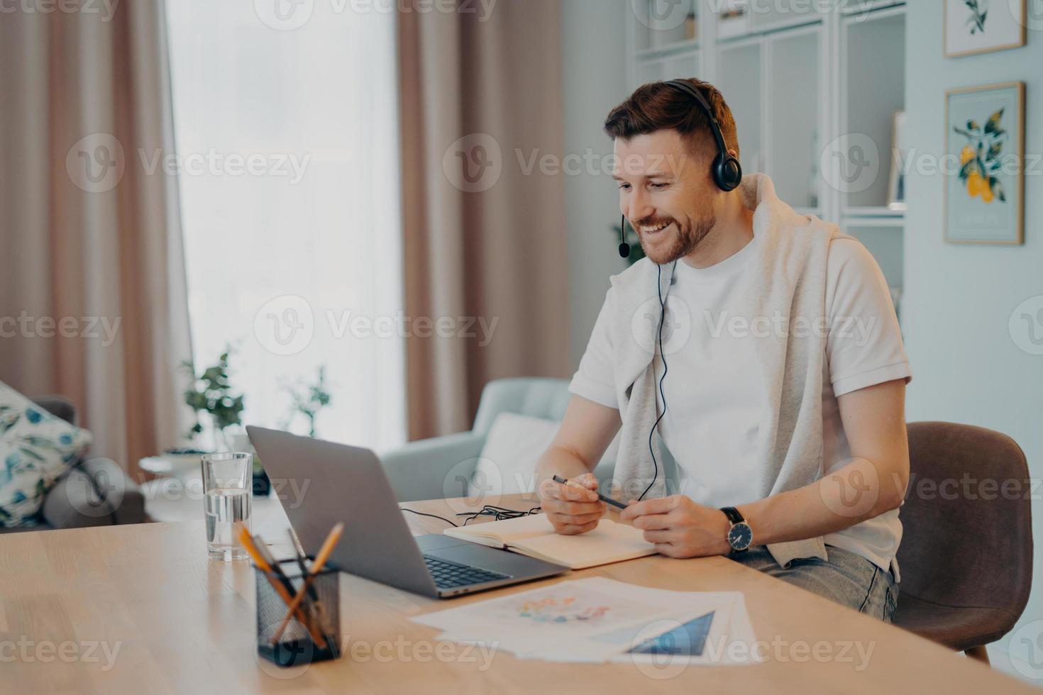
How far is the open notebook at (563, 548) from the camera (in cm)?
140.8
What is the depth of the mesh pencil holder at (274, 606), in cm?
100.3
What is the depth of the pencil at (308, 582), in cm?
101.8
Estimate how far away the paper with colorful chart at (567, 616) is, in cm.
107.7
